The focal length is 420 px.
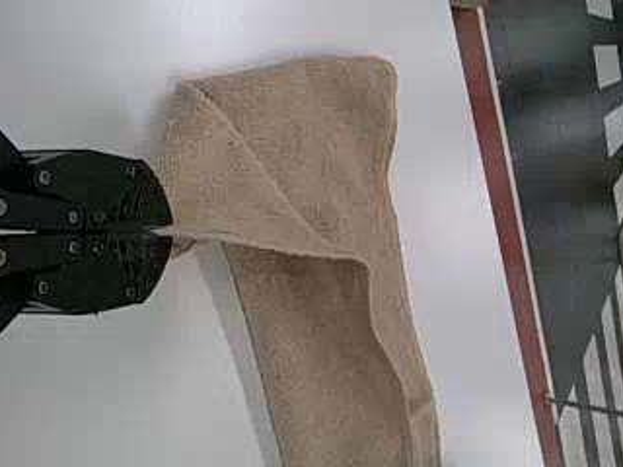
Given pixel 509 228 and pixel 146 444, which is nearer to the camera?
pixel 146 444

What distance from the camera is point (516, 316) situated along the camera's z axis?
9.217ft

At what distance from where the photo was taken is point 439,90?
1.698 feet

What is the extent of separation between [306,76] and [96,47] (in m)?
0.157

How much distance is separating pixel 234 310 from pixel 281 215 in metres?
0.076

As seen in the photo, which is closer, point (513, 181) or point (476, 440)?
point (476, 440)

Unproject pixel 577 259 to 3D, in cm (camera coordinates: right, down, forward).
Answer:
(257.0, 25.5, 403.5)

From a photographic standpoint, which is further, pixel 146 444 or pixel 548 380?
pixel 548 380

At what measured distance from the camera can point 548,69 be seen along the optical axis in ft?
12.456

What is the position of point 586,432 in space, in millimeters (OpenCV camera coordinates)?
(2555, 1852, 3862)

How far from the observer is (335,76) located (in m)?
0.359

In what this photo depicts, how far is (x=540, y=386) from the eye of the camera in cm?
304.3

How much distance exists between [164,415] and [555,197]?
411.9 centimetres

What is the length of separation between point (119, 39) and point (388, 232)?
27.2 centimetres

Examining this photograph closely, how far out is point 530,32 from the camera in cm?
349.0

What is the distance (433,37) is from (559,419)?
12.335 ft

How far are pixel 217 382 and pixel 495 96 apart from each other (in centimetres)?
301.7

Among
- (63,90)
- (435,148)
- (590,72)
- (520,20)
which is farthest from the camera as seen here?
(590,72)

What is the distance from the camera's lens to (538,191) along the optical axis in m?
3.343

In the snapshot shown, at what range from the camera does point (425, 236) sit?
1.568 feet

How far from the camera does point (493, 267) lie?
0.587m

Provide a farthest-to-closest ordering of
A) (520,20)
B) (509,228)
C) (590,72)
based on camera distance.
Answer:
1. (590,72)
2. (520,20)
3. (509,228)

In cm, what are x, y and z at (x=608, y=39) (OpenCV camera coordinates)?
(437.5, -285.6, 611.2)
